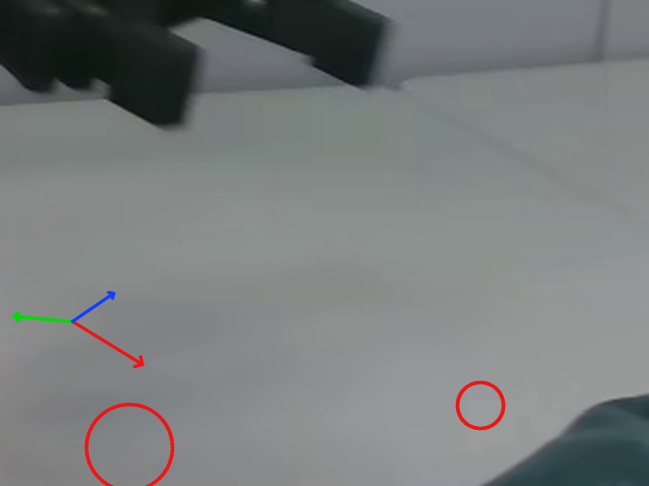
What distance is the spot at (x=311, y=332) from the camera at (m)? around 0.565 metres
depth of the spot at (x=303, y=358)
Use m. around 0.543 metres
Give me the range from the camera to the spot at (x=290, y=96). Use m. around 0.928 metres
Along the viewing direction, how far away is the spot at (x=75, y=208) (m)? around 0.689 metres
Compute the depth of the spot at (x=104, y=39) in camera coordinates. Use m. around 0.341 metres
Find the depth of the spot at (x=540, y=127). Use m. around 0.881 metres
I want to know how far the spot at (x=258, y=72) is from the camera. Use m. around 0.934 metres
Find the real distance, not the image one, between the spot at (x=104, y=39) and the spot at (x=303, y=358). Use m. around 0.232 metres
